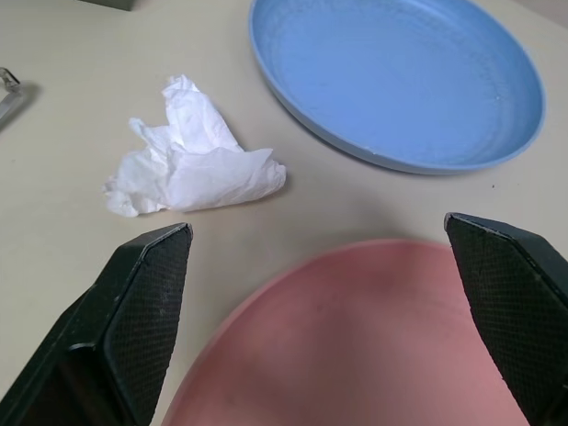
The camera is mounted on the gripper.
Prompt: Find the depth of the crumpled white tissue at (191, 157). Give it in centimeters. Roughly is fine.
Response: 16 cm.

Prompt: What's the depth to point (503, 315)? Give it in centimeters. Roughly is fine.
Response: 8 cm.

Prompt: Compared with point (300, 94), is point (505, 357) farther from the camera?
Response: No.

